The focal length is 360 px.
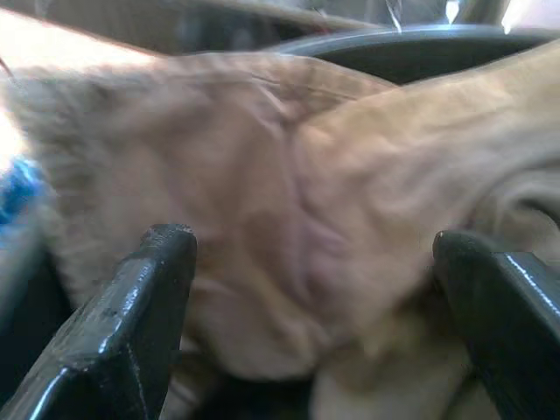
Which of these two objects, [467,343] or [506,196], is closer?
[467,343]

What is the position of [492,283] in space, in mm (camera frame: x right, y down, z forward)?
(45, 16, 77)

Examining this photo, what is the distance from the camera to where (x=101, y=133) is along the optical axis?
95 millimetres

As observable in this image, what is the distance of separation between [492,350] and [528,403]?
12 millimetres

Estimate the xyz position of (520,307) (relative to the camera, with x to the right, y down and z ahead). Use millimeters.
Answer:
(46, 19, 68)

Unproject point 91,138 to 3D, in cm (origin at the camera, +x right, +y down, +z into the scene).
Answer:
(-5.1, -1.9, 9.4)

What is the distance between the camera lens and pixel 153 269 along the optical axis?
0.07 m

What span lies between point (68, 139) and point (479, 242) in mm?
105

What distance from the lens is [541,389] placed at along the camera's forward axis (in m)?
0.06

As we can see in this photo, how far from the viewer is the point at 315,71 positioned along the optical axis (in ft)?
0.44

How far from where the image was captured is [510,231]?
113 mm

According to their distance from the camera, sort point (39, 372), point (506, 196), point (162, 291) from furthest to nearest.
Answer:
1. point (506, 196)
2. point (162, 291)
3. point (39, 372)

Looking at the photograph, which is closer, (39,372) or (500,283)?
(39,372)

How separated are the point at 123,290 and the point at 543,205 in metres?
0.12

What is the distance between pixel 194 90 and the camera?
122 millimetres

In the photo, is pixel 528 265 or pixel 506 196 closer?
pixel 528 265

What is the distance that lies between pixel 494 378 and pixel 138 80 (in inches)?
4.47

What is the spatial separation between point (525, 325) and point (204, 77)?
4.65 inches

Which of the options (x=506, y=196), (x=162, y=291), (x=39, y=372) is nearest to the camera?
(x=39, y=372)

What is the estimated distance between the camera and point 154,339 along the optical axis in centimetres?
6.9

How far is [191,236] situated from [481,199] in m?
0.09

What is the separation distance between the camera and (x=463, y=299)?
89mm

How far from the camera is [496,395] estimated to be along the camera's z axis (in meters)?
0.07
